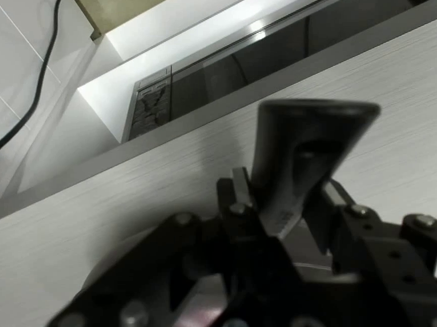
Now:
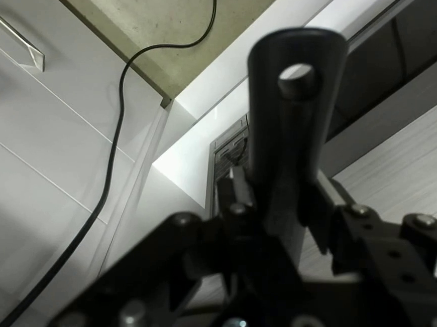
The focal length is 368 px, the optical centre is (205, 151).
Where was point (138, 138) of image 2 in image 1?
[65, 62]
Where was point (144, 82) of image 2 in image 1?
[78, 9]
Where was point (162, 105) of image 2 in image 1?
[92, 37]
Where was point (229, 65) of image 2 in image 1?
[163, 20]
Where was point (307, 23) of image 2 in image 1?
[238, 3]
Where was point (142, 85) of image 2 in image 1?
[76, 12]
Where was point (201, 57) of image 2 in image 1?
[138, 1]
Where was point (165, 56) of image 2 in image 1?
out of view
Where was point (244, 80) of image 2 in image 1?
[176, 35]
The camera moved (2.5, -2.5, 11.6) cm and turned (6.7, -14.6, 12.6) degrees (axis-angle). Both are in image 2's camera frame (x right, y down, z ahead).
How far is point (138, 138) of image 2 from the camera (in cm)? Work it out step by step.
In image 1: (65, 62)
Lens distortion: small
Corrected for the turn = (65, 62) rotated by (-6.7, 14.6, -12.6) degrees = (156, 131)
Parallax in x = 156 - 138 = 18 px
Pixels from centre = 156 - 205 = -49 px
Depth = (focal length * move right - pixels from centre * move ahead) / parallax = (368 * 2.5 - (-49) * 11.6) / 18 = (920 - (-568.4)) / 18 = 1488.4 / 18 = 82.7 cm
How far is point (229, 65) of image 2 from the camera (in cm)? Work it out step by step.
In image 1: (163, 20)
Lens distortion: small
Corrected for the turn = (163, 20) rotated by (-6.7, 14.6, -12.6) degrees = (234, 69)
Parallax in x = 234 - 229 = 5 px, too small to triangulate
Estimated depth ~ 102.5 cm
